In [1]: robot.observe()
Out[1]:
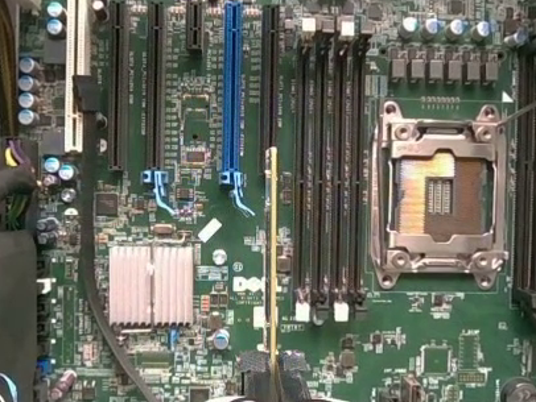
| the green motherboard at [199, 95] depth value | 28.2 cm |
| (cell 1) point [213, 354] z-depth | 28.4 cm |
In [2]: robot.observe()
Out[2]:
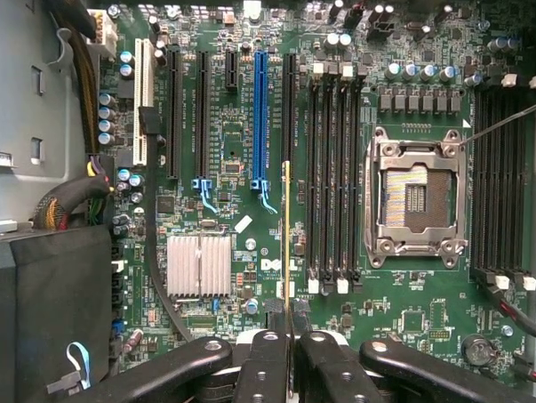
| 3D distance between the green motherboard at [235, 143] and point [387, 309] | 16.6 cm |
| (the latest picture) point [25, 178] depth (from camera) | 17.9 cm |
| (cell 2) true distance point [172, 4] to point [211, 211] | 15.1 cm |
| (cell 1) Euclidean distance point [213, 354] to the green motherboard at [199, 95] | 14.2 cm |
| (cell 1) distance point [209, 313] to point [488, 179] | 17.2 cm |
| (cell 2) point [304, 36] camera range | 25.4 cm |
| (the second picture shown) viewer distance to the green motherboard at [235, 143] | 25.3 cm |
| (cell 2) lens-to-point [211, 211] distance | 25.3 cm |
